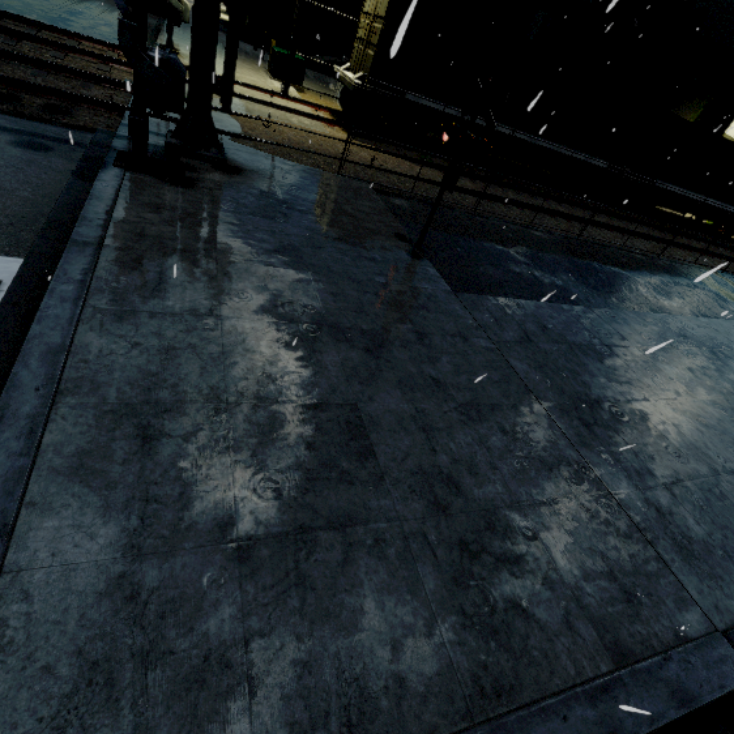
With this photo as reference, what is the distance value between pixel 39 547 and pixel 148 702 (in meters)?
1.06

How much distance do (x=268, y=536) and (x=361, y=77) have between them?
14945 mm

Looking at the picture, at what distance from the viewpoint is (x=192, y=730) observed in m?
2.10

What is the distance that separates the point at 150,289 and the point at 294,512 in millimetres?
2962

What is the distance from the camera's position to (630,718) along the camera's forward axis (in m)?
2.82

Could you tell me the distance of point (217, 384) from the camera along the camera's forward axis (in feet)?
12.4

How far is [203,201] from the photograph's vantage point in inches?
254

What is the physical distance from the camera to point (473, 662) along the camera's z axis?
2767 millimetres

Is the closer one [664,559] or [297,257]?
[664,559]

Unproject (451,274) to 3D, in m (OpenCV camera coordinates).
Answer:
(1.72, -1.91, 8.55)

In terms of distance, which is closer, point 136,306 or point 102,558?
point 102,558

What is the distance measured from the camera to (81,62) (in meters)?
10.7

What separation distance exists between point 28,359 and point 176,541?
6.52 ft

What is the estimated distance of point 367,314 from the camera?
552cm

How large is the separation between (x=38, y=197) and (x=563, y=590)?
24.9ft

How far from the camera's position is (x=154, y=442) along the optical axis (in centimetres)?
315

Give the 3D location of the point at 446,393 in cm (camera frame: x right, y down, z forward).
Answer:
(89, 29, 479)

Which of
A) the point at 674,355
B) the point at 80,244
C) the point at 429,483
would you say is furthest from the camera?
the point at 674,355

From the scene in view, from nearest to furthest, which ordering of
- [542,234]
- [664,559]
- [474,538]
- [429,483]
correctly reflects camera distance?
[474,538]
[429,483]
[664,559]
[542,234]

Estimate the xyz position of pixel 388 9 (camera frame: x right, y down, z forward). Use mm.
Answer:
(632, -10688, 12089)

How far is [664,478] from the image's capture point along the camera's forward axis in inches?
194

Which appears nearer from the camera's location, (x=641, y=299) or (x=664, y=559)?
(x=664, y=559)

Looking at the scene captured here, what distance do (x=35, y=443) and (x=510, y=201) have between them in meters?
13.5
